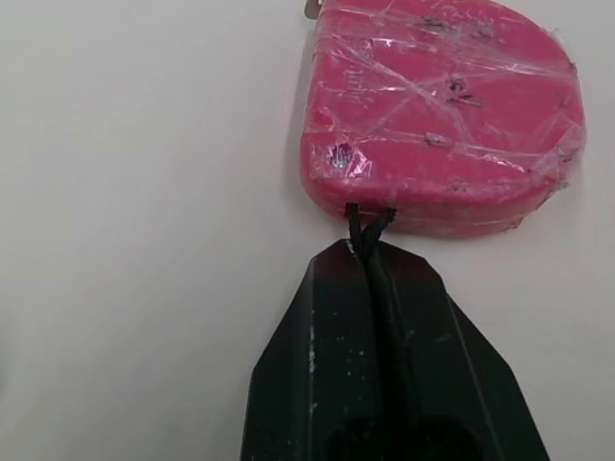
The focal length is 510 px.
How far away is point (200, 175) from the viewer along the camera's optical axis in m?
0.112

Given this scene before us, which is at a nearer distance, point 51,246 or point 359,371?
point 359,371

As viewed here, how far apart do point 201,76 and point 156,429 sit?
0.081 metres

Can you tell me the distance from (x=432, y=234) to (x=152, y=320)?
57 millimetres

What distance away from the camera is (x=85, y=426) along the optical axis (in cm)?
8.8

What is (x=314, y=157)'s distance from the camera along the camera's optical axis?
9.4 centimetres

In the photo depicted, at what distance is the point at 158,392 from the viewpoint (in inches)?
3.57

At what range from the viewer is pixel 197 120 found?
11.9 cm

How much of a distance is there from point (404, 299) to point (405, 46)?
6.0cm

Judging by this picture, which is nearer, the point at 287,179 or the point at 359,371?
the point at 359,371

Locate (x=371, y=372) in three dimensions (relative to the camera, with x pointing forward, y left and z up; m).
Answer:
(0.061, -0.008, -0.017)

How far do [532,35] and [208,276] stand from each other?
89 millimetres

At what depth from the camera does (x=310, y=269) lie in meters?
0.085

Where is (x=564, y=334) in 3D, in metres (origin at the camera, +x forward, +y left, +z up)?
(0.096, -0.049, -0.020)

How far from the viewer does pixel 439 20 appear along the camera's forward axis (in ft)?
0.366

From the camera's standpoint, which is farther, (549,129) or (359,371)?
(549,129)

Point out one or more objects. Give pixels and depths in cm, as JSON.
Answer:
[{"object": "pink tape measure", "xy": [439, 116], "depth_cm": 9.8}]

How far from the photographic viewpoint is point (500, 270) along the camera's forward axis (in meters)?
0.102
